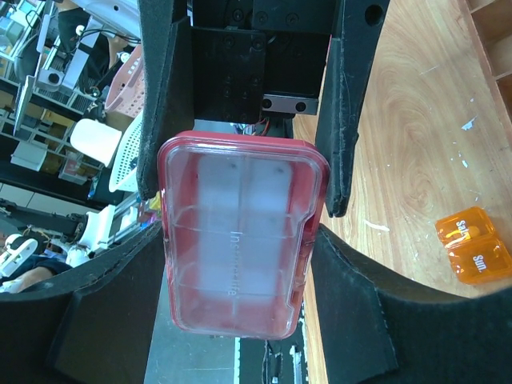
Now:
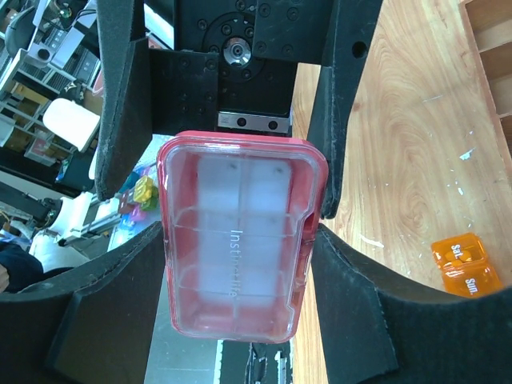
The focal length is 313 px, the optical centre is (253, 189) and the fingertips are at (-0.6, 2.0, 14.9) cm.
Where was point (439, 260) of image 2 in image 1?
[445, 239]
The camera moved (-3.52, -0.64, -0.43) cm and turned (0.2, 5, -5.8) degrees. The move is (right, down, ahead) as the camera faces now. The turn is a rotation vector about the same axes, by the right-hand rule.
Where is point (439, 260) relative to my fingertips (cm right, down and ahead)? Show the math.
Same point in image 1: (445, 239)
Lens distortion: small
With the camera's turn undone = (445, 239) rotated by (-0.2, -5, 5.8) degrees = (404, 255)
Disparity in x = 404 - 439 = -35 px
Pixels from centre = 404 - 253 = 151 px
Depth = (focal length * move right - pixels from centre * move ahead) / disparity = (313 * (-3.52) - 151 * (-0.43)) / (-35) = (-1101.76 - (-64.93)) / (-35) = -1036.83 / (-35) = 29.6 cm
Right of the camera ≈ 17.8 cm
Down from the camera ≈ 6.8 cm
From the fingertips = (right, down, depth) - fingertips = (17.8, 6.8, 29.6) - (-0.6, 2.0, 14.9) = (18.4, 4.8, 14.7) cm
Would closing now pinch that exact spot? no
